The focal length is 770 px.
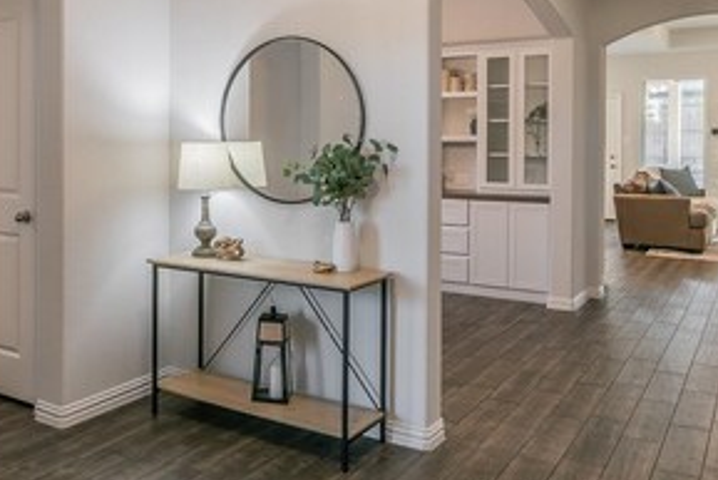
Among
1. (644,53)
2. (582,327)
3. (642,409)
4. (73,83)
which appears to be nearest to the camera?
(73,83)

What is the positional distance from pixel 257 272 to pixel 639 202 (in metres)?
7.46

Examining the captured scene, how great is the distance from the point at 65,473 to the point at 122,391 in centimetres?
79

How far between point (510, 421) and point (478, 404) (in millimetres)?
248

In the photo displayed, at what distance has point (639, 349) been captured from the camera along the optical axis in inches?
216

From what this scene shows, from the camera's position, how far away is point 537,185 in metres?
6.86

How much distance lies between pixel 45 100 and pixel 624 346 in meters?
4.00

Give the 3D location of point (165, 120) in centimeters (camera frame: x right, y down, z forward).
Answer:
(-101, -62, 387)

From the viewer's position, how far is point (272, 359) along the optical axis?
141 inches

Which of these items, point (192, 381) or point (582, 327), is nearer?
point (192, 381)

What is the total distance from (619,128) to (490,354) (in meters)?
8.74

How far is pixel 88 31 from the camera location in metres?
3.35

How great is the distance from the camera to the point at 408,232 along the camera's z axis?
345 centimetres

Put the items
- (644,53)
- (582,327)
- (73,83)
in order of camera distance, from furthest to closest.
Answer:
(644,53)
(582,327)
(73,83)

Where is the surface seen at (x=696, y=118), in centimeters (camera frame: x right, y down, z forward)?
(488, -189, 1262)

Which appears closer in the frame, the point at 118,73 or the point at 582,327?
the point at 118,73

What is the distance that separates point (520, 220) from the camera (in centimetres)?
676

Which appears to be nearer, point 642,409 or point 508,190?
point 642,409

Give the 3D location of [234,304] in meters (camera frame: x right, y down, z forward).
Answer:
(-0.64, 0.32, 3.90)

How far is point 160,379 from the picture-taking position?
3.89 m

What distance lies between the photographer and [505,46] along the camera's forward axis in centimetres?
685

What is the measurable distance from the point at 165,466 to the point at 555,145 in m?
4.43

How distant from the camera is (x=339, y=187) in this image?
3357mm
